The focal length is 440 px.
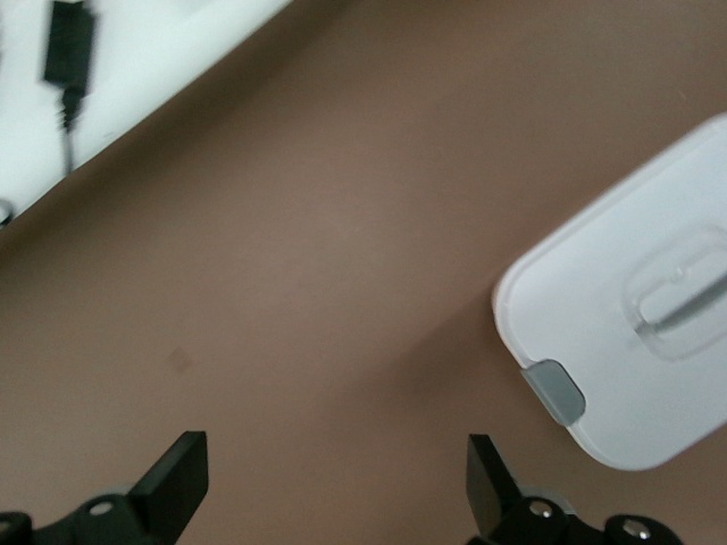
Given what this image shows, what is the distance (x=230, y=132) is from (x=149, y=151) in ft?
0.352

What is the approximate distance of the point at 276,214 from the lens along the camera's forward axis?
1.821 feet

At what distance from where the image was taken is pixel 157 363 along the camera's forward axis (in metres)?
0.568

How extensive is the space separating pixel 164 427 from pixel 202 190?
1.025ft

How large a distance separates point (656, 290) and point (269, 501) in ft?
1.672

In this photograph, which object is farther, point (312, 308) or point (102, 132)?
point (312, 308)

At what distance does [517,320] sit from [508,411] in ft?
0.650

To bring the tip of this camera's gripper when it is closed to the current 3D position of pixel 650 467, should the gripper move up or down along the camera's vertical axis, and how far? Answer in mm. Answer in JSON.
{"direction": "down", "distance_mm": 117}

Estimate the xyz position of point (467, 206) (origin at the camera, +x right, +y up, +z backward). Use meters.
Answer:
(0.124, 0.088, -0.545)

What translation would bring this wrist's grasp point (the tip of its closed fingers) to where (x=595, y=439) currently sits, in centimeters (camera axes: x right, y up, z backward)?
(22.5, -9.0, -24.5)

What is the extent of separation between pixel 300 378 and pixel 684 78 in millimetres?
599

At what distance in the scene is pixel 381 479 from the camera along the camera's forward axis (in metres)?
0.562

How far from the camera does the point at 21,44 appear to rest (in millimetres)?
442

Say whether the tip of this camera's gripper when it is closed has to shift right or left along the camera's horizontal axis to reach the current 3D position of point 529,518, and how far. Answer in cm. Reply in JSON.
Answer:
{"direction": "right", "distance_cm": 4.8}

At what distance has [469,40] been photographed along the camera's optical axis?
53.8 centimetres

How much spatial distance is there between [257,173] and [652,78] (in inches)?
19.63

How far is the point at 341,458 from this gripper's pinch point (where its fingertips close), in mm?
434

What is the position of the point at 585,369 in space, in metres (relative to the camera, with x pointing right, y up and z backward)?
(0.203, -0.086, -0.406)

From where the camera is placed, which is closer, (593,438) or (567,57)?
(593,438)

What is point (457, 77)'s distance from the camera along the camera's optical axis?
21.27 inches

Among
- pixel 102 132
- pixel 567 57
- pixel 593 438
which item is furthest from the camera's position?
pixel 567 57

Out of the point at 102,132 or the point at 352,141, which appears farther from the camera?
the point at 352,141

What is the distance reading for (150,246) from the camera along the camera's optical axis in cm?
56.3

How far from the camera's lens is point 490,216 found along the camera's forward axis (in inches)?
21.43

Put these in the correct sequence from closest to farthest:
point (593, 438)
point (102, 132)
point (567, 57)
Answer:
point (593, 438)
point (102, 132)
point (567, 57)

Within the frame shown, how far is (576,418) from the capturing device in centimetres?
40.7

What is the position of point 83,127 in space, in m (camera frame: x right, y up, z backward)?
(-0.296, 0.156, -0.455)
